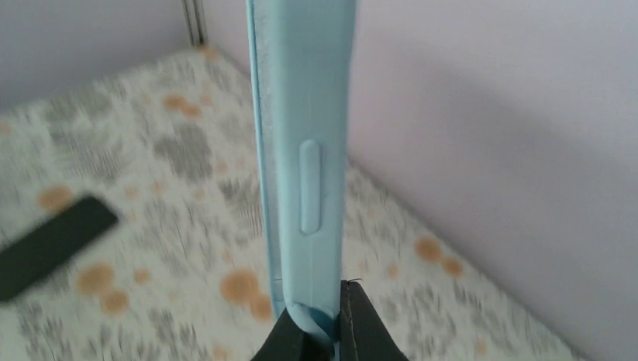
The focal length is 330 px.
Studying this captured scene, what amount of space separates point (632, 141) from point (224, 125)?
524 mm

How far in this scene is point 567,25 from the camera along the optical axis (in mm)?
266

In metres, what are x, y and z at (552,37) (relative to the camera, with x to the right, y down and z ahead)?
(0.197, -0.121, 0.278)

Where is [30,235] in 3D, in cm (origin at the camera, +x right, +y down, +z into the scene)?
(-36.1, 6.9, 41.6)

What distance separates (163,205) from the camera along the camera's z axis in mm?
468

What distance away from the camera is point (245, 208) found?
18.99 inches

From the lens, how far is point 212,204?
18.84 inches

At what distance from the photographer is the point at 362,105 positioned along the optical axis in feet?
1.608

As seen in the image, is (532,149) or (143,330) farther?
(143,330)

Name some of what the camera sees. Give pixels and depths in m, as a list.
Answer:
- empty case [307, 149]: 0.054 m

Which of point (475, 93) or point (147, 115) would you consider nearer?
point (475, 93)

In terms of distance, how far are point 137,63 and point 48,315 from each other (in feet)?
1.682

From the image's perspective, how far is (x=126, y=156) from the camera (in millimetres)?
512

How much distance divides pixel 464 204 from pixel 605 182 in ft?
0.516

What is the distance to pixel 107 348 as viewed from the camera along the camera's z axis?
0.356 metres

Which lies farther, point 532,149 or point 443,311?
point 443,311

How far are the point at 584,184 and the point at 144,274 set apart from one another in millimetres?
493

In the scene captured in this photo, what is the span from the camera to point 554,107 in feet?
0.991
